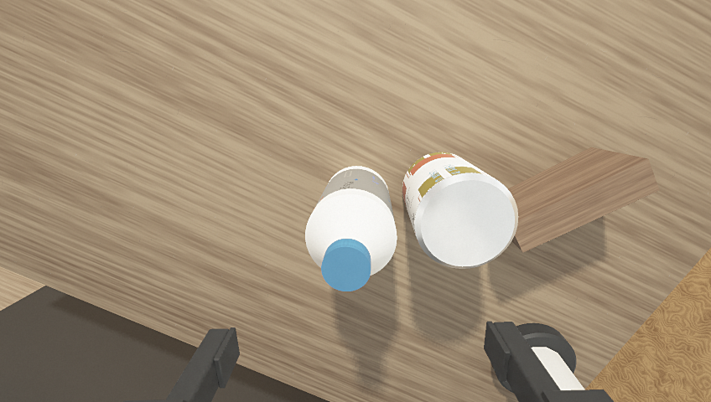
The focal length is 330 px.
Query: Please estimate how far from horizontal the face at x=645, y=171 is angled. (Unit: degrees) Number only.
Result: 0
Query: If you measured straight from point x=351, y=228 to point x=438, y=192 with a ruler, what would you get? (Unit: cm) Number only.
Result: 7
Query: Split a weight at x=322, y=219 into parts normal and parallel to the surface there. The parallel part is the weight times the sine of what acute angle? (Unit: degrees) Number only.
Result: 56
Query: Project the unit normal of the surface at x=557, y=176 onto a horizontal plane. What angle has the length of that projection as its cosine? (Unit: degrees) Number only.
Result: 0
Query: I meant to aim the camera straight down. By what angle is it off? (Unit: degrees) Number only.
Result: 17
